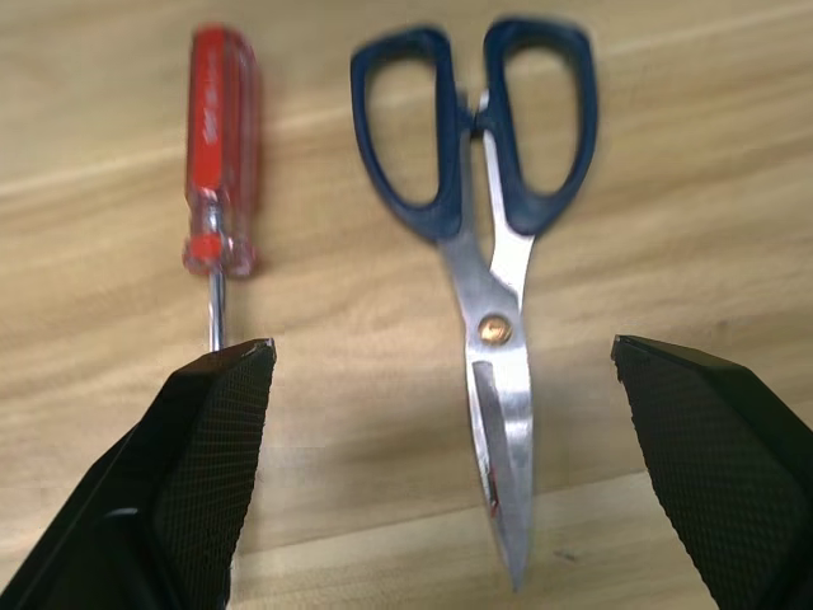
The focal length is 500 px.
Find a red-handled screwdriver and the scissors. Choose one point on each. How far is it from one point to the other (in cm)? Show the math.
Red-handled screwdriver: pixel (224, 79), depth ~ 16.8 cm
Scissors: pixel (489, 291), depth ~ 15.7 cm
Gap across the image ~ 11.3 cm
Depth gap = 16.8 - 15.7 = 1.1 cm
Total distance = sqrt(gap across the image**2 + depth gap**2) = sqrt(11.3**2 + 1.1**2) = 11.4 cm
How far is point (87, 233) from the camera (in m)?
0.184
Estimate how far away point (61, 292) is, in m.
0.179
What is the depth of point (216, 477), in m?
0.072
